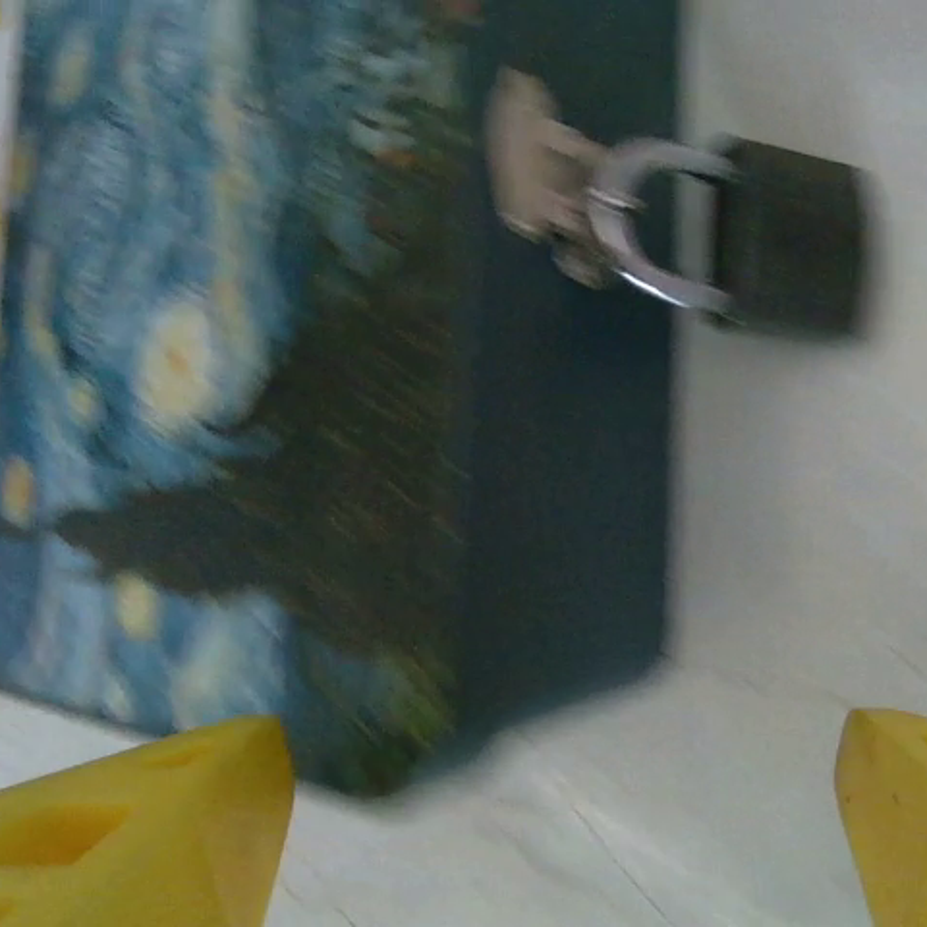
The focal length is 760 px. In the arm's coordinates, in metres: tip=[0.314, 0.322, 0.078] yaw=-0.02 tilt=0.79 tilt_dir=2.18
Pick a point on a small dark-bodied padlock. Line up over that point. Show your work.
Small dark-bodied padlock: pixel (790, 236)
Spot straight below the gripper: (729, 686)
Gap right in the image ≈ 0.023 m
Gap up in the image ≈ 0.075 m
Image right, in the arm's axes = (cos(yaw), sin(yaw)) = (cos(-0.02), sin(-0.02)) = (1.000, -0.020)
Image up, in the arm's axes = (-sin(yaw), cos(yaw)) = (0.020, 1.000)
Move = gap right × image right + gap up × image up = 0.023 × (1.000, -0.020) + 0.075 × (0.020, 1.000) = (0.025, 0.075) m
Target = tip + move = (0.314, 0.322) + (0.025, 0.075) = (0.339, 0.397) m
Distance to move = √(0.025² + 0.075²) = 0.079 m
Lined up before the move (within 0.02 m)? 0.079 ≥ 0.02, so no
